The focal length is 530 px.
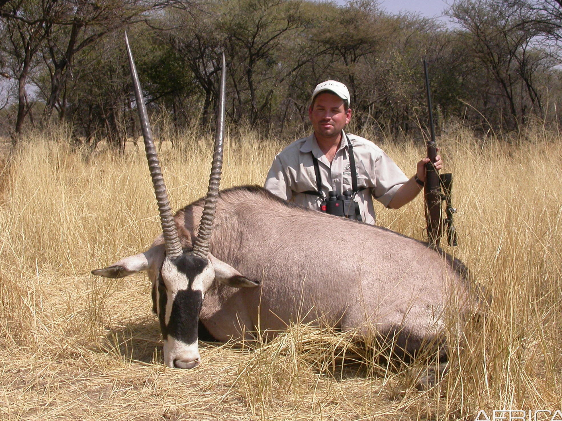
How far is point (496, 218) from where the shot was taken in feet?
15.0

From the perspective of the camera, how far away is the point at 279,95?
1952 cm

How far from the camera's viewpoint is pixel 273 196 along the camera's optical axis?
3.53m

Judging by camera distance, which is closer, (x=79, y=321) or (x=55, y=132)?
(x=79, y=321)

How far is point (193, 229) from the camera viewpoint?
10.7ft

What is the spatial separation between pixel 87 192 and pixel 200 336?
3470 millimetres

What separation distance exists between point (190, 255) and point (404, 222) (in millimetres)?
2981

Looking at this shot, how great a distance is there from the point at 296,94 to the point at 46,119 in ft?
34.4

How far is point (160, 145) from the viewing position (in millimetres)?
8021

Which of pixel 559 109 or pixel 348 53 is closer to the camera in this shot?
pixel 559 109

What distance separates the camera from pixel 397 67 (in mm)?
15447

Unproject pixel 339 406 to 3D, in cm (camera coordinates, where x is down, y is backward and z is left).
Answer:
(94, -257, -28)

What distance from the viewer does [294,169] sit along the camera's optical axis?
417 cm

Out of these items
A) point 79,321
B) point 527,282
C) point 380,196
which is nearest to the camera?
point 527,282

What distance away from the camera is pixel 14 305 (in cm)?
355

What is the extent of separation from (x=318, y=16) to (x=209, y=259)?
16.6 metres

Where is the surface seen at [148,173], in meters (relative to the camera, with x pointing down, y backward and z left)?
(-0.47, -6.77, 1.69)

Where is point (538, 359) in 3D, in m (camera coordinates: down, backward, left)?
(0.77, -2.77, -1.33)

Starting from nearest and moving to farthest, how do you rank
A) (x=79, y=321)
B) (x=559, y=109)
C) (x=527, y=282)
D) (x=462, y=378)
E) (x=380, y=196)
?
(x=462, y=378)
(x=527, y=282)
(x=79, y=321)
(x=380, y=196)
(x=559, y=109)

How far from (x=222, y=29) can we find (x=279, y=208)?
1426cm

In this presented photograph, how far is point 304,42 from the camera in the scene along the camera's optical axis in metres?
18.1

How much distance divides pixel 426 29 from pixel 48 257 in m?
19.6

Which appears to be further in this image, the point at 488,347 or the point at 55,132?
the point at 55,132
